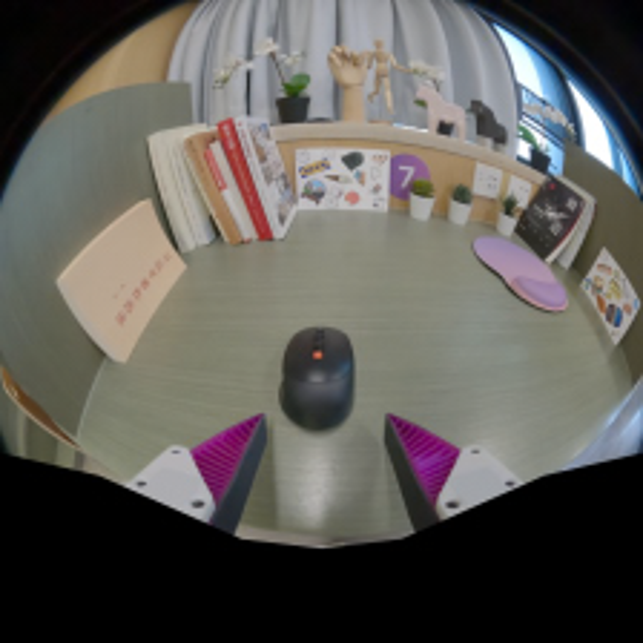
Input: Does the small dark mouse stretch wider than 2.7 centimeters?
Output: yes
